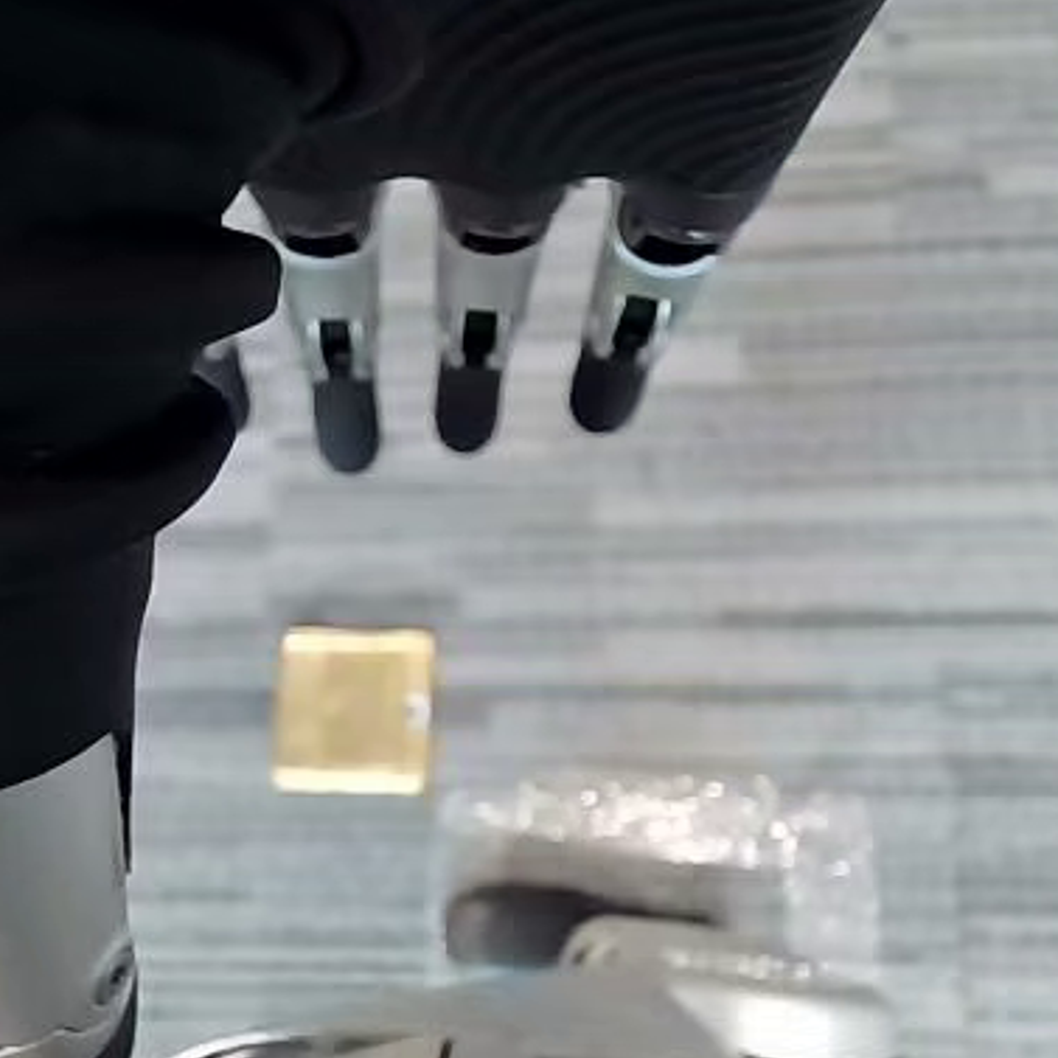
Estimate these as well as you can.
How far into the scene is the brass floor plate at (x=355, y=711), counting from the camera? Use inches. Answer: Estimated at 24.3 in.
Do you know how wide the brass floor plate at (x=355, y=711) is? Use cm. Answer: It measures about 11.8 cm.
